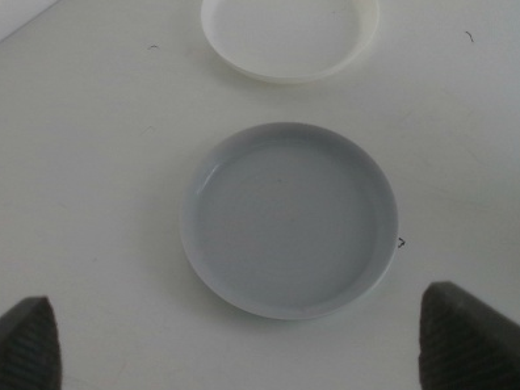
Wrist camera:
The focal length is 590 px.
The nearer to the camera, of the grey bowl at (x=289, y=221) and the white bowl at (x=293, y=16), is the grey bowl.
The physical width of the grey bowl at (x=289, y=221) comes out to 18.2 cm.
